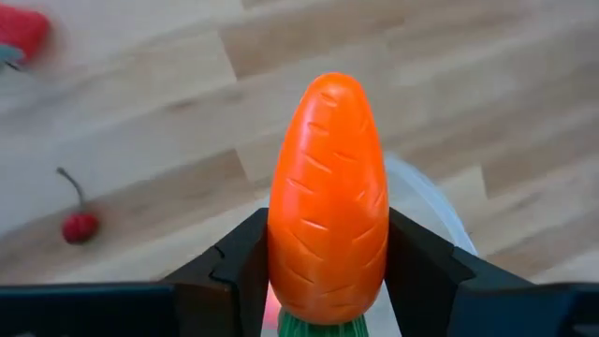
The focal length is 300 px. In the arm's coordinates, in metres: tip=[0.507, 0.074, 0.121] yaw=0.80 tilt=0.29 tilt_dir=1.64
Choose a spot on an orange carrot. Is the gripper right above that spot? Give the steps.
Orange carrot: at (328, 235)
Going straight down, the gripper lands at: (329, 224)
Error right in the picture ≈ -0.008 m
Error up in the picture ≈ 0.006 m (measured in the arm's xy plane; from this camera angle, the point appears below the landing spot)
Picture right, in the arm's axes = (cos(yaw), sin(yaw)) = (cos(0.80), sin(0.80)) = (0.697, 0.717)
Picture up, in the arm's axes = (-sin(yaw), cos(yaw)) = (-0.717, 0.697)
Move = error right · picture right + error up · picture up = -0.008 · (0.697, 0.717) + 0.006 · (-0.717, 0.697) = (-0.010, -0.002) m
New position = tip + move = (0.507, 0.074) + (-0.010, -0.002) = (0.497, 0.072) m
Length of the move = √((-0.010)² + (-0.002)²) = 0.010 m
Lined up (within 0.02 m)? 0.010 < 0.02, so yes
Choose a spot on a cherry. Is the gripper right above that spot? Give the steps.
Cherry: at (80, 225)
Going straight down, the gripper lands at: (329, 224)
Error right in the picture ≈ -0.140 m
Error up in the picture ≈ -0.029 m
Picture right, in the arm's axes = (cos(yaw), sin(yaw)) = (cos(0.80), sin(0.80)) = (0.697, 0.717)
Picture up, in the arm's axes = (-sin(yaw), cos(yaw)) = (-0.717, 0.697)
Move = error right · picture right + error up · picture up = -0.140 · (0.697, 0.717) + (-0.029) · (-0.717, 0.697) = (-0.077, -0.121) m
New position = tip + move = (0.507, 0.074) + (-0.077, -0.121) = (0.430, -0.047) m
Length of the move = √((-0.077)² + (-0.121)²) = 0.143 m
Lined up (within 0.02 m)? 0.143 ≥ 0.02, so no
